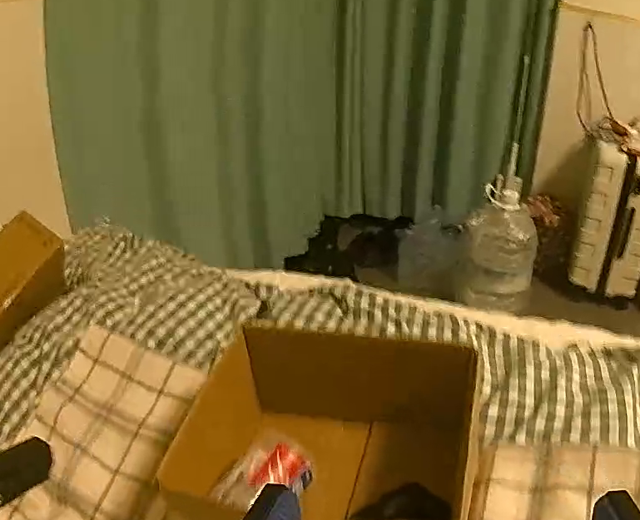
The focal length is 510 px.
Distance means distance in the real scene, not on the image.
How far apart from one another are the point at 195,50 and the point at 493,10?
135.2cm

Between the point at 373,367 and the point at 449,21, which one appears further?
the point at 449,21

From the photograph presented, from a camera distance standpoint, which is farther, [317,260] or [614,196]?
[317,260]

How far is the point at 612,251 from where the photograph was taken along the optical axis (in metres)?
1.73

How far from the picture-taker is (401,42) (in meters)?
2.15

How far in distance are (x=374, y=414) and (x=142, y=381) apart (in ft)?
0.86

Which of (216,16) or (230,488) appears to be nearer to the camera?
(230,488)

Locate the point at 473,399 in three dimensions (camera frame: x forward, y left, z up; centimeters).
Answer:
(37.1, -11.6, -10.7)

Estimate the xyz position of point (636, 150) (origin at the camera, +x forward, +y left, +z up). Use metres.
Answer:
(1.574, -1.096, 0.448)

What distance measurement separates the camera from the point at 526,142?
2.13m

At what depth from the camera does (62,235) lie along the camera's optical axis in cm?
94.2

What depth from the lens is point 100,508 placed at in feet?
1.40

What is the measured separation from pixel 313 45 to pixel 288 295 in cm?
165.5

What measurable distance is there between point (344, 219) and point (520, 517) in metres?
2.21

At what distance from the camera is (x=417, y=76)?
221.7cm

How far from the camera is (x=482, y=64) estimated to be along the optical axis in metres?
2.11

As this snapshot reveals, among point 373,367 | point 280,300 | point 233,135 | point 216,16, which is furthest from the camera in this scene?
point 233,135

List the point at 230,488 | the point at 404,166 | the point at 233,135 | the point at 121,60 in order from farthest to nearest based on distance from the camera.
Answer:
the point at 404,166, the point at 233,135, the point at 121,60, the point at 230,488

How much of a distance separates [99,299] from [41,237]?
0.16 meters

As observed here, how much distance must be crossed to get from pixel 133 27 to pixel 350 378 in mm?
1036

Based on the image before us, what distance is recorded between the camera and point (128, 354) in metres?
0.56

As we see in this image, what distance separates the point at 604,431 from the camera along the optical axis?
40.2 cm

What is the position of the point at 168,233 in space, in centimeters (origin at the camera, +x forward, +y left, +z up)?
(139.0, 42.3, 8.5)
